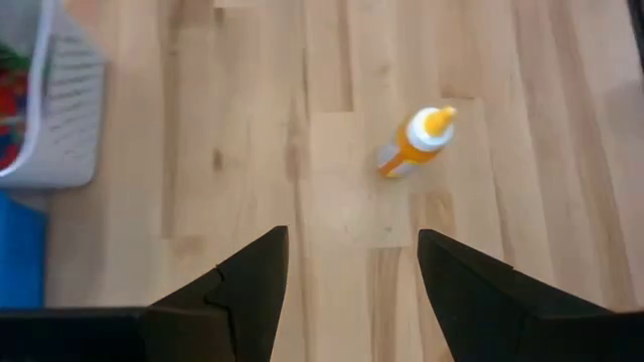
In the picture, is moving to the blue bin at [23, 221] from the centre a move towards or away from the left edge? towards
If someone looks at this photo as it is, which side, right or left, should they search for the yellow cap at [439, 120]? right
